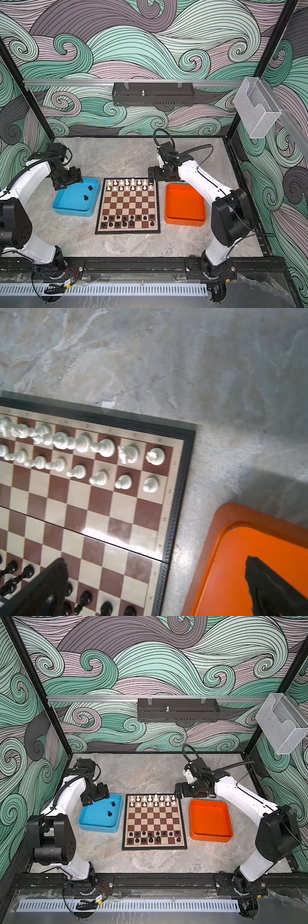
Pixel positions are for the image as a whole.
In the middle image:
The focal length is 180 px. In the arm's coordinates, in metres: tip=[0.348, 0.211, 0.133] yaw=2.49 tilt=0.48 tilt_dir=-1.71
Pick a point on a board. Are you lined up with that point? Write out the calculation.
Board: pixel (80, 512)
Where the gripper would land: (177, 507)
Gap right in the image ≈ -0.124 m
Gap up in the image ≈ -0.013 m
Image right, in the arm's axes = (cos(yaw), sin(yaw)) = (cos(2.49), sin(2.49)) = (-0.795, 0.606)
Image up, in the arm's axes = (-sin(yaw), cos(yaw)) = (-0.606, -0.795)
Move = gap right × image right + gap up × image up = -0.124 × (-0.795, 0.606) + (-0.013) × (-0.606, -0.795) = (0.106, -0.065) m
New position = tip + move = (0.348, 0.211) + (0.106, -0.065) = (0.454, 0.146) m
Length of the move = √(0.106² + (-0.065)²) = 0.124 m
Lined up (within 0.02 m)? 0.124 ≥ 0.02, so no
